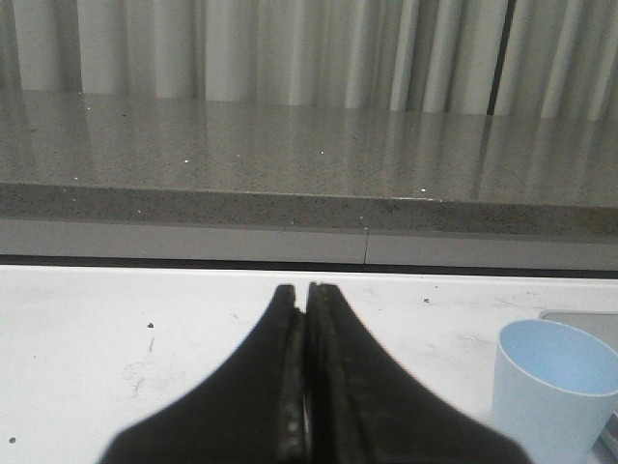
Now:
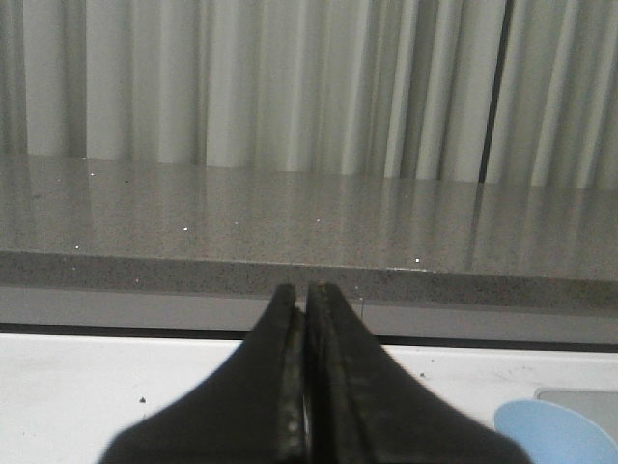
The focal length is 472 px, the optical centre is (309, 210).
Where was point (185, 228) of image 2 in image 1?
[186, 160]
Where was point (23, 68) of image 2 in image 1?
out of view
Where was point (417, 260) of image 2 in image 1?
[423, 190]
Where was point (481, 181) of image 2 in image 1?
[490, 113]
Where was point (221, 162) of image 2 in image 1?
[221, 97]
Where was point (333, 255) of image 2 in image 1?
[337, 185]
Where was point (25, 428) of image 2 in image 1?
[34, 352]
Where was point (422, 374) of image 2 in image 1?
[426, 300]
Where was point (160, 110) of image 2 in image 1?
[156, 41]
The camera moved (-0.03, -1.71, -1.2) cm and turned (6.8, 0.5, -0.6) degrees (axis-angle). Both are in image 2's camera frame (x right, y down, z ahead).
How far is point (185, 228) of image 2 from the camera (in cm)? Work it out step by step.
Same point in image 1: (186, 160)
Lens distortion: small
Corrected for the turn = (186, 160) rotated by (-6.8, -0.5, 0.6) degrees = (183, 215)
Shift in y = 215 - 228 = -13 px
Pixels from centre = 215 - 210 = 5 px
Depth = (focal length * move down - pixels from centre * move ahead) / shift = (472 * (-1.71) - 5 * (-1.2)) / (-13) = (-807.12 - (-6)) / (-13) = -801.12 / (-13) = 61.6 cm
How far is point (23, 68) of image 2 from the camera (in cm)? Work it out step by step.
Same point in image 1: out of view, so can't triangulate
Depth by eye: about 101.1 cm
